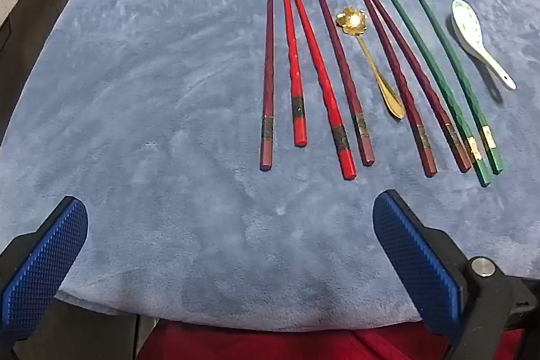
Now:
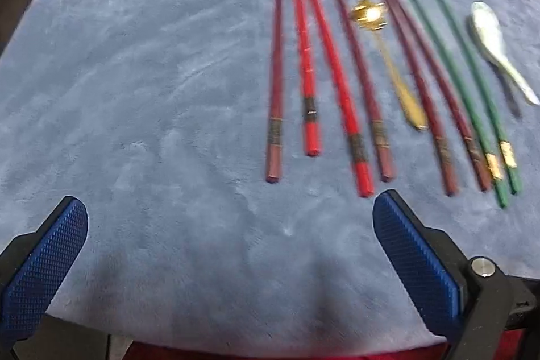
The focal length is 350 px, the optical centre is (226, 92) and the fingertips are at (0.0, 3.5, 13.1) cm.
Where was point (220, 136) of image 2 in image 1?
[221, 134]
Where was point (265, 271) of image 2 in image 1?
[261, 246]
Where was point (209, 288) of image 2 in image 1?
[214, 262]
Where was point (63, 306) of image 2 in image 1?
[87, 286]
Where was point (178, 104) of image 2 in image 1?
[185, 109]
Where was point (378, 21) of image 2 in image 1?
[360, 26]
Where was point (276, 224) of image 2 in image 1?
[270, 206]
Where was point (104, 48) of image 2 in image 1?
[120, 66]
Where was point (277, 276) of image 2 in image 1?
[272, 250]
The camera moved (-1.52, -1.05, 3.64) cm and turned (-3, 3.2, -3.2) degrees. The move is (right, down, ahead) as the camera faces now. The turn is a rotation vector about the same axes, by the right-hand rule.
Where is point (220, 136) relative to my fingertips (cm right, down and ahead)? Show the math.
In image 1: (221, 134)
Lens distortion: small
With the camera's turn undone = (221, 134) rotated by (3, -3.2, 3.2) degrees = (200, 115)
Disparity in y = 115 − 136 = -21 px
Pixels from centre = 115 − 92 = 23 px
Depth = (focal length × move down − pixels from centre × move ahead) / disparity = (350 × (-1.05) − 23 × 3.64) / (-21) = (-367.5 − 83.72) / (-21) = -451.22 / (-21) = 21.5 cm
Right of the camera = (x − centre x) × depth / focal length = (220 − 226) × 21.5 / 350 = -0.4 cm
Down from the camera = (y − centre y) × depth / focal length = (136 − 92) × 21.5 / 350 = 2.7 cm
From the fingertips = (right, down, depth) − fingertips = (-0.4, 2.7, 21.5) − (0.0, 3.5, 13.1) = (-0.4, -0.8, 8.4) cm
Between the fingers? no
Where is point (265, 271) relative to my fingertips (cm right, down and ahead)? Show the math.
In image 1: (261, 246)
Lens distortion: too large to triangulate
Depth by eye ≈ 16.7 cm
Right of the camera ≈ 2.0 cm
Down from the camera ≈ 9.4 cm
From the fingertips = (right, down, depth) − fingertips = (2.0, 9.4, 16.7) − (0.0, 3.5, 13.1) = (2.0, 5.9, 3.6) cm
Between the fingers? no
